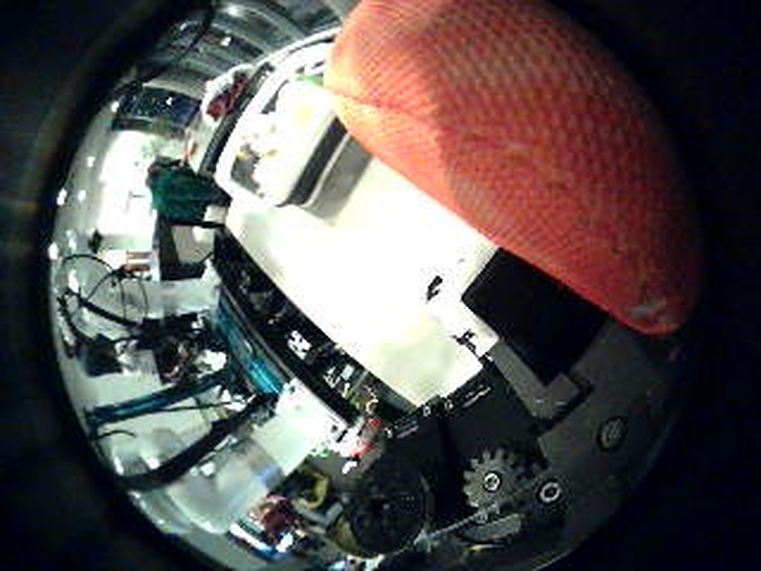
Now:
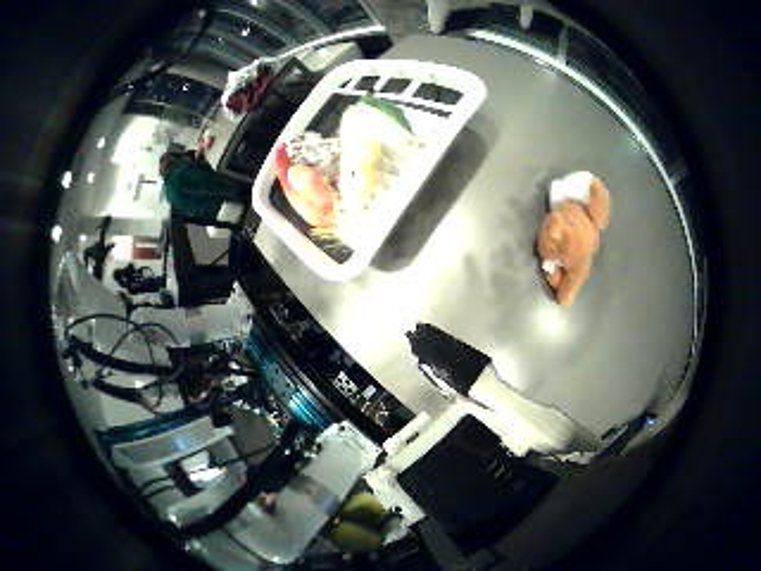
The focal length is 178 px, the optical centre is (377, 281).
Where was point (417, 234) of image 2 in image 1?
[350, 177]
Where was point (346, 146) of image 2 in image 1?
[280, 114]
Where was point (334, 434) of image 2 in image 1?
[287, 397]
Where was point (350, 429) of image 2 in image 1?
[300, 389]
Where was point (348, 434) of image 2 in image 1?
[299, 395]
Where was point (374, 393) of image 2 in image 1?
[353, 373]
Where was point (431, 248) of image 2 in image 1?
[363, 187]
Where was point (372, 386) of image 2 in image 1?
[349, 365]
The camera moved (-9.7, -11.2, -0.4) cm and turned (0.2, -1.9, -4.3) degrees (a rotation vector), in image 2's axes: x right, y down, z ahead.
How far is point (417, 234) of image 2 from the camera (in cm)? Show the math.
In image 1: (350, 177)
Lens distortion: too large to triangulate
Depth by eye: about 30.9 cm
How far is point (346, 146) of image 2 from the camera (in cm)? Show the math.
In image 1: (280, 114)
Lens distortion: too large to triangulate
Depth by eye: about 22.5 cm
